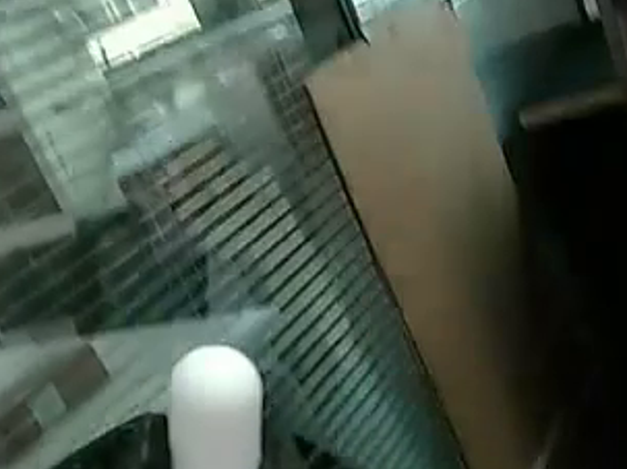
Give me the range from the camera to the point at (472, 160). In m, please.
around 1.55 metres

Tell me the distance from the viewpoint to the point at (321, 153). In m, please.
around 1.24 metres

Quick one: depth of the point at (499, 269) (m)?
around 1.58 metres

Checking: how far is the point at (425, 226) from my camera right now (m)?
around 1.41 metres

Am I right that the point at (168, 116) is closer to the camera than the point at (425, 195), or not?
yes

